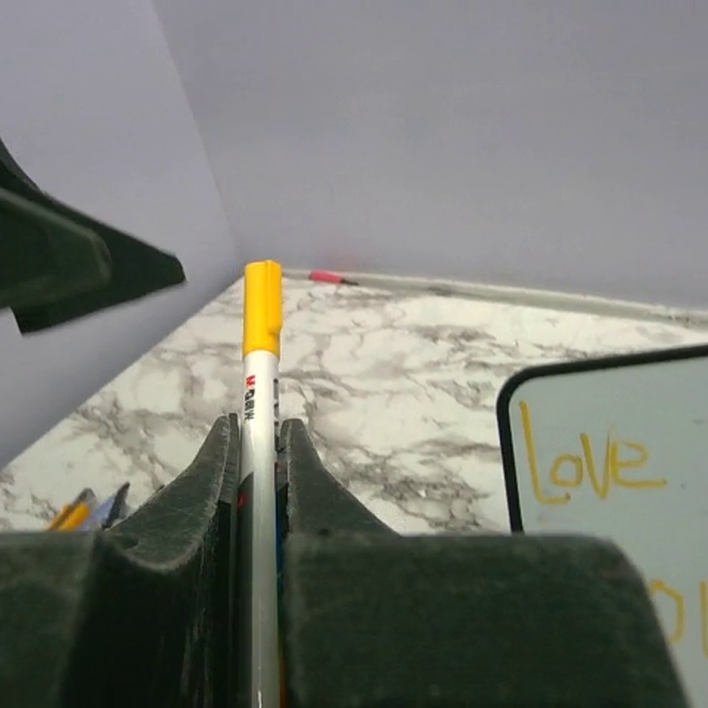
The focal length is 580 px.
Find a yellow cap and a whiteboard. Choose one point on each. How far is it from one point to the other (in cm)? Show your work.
Yellow cap: pixel (263, 276), depth ≈ 17.9 cm
Whiteboard: pixel (633, 450), depth ≈ 26.9 cm
Gap in the image plane ≈ 18.3 cm
Depth gap = 26.9 − 17.9 = 9.0 cm
Total distance = √(gap in the image plane² + depth gap²) = √(18.3² + 9.0²) = 20.4 cm
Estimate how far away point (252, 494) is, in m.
0.122
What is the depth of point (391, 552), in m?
0.034
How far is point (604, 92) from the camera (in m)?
0.542
